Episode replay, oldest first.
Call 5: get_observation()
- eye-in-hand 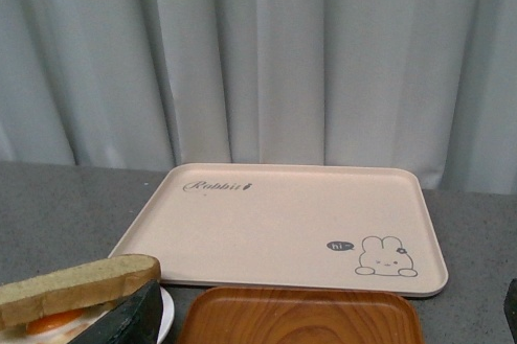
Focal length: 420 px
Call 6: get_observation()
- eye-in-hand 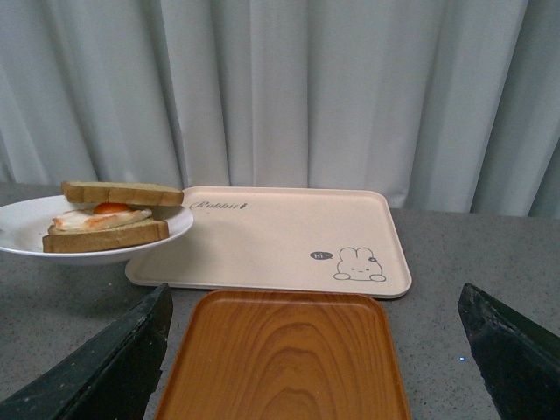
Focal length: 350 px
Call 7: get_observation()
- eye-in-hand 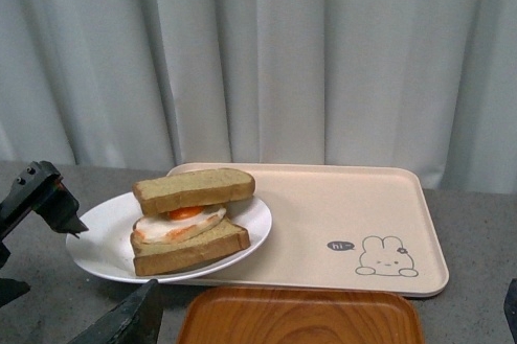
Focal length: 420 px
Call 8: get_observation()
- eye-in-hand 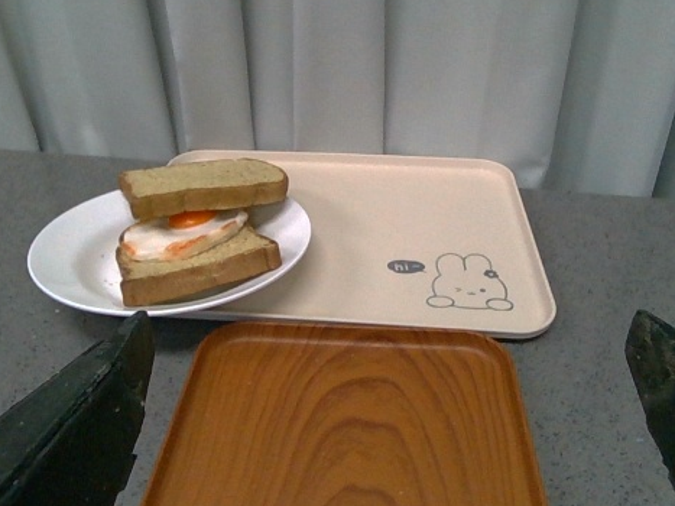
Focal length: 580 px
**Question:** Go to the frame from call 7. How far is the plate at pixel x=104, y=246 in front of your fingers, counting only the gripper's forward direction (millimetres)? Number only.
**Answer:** 310

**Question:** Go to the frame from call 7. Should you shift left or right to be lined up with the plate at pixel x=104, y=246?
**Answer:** left

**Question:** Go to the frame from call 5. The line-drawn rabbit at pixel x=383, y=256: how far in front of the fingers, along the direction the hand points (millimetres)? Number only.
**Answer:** 309

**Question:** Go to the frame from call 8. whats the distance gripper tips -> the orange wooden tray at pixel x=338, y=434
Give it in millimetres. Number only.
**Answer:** 290

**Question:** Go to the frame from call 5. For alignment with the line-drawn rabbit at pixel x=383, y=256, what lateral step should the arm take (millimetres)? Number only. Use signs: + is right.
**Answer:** +98

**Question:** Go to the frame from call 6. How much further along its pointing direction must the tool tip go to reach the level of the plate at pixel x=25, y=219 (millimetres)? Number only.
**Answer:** 280

